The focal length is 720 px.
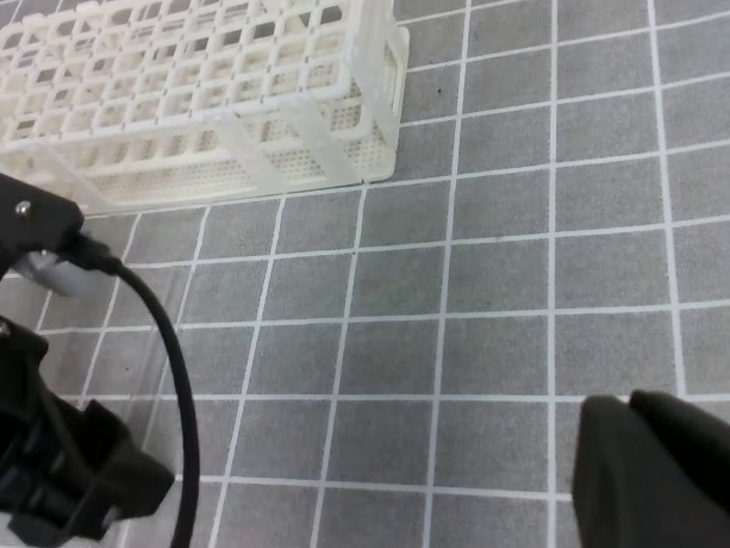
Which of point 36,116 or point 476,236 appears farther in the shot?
point 36,116

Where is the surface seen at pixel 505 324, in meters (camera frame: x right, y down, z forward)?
(0.061, 0.022, 0.316)

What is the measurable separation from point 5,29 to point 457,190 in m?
0.299

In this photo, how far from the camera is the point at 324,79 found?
0.332 meters

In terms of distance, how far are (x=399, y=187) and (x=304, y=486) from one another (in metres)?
0.156

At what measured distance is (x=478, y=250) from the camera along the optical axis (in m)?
0.338

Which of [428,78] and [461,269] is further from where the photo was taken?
[428,78]

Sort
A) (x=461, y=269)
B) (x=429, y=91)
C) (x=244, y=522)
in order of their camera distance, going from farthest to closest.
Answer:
1. (x=429, y=91)
2. (x=461, y=269)
3. (x=244, y=522)

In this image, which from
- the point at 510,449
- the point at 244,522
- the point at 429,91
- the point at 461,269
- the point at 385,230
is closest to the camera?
the point at 510,449

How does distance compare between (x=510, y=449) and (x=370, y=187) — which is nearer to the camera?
(x=510, y=449)

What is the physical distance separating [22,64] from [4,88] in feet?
0.063

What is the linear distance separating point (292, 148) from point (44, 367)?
0.602 ft

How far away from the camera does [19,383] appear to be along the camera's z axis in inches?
10.72

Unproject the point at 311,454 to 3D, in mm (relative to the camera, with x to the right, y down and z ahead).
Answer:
(-24, 80, 317)

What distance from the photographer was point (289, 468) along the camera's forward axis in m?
0.318

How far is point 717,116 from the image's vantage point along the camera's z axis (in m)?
0.330

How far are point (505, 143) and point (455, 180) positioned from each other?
0.030 metres

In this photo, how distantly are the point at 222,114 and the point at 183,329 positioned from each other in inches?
4.41

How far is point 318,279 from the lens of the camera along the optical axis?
0.362 m

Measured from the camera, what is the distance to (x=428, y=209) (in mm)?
359

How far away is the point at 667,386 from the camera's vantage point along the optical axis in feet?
0.921

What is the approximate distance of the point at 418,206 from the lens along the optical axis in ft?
1.188

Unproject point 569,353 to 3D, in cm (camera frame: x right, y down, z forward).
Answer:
(8.4, 3.3, 30.0)
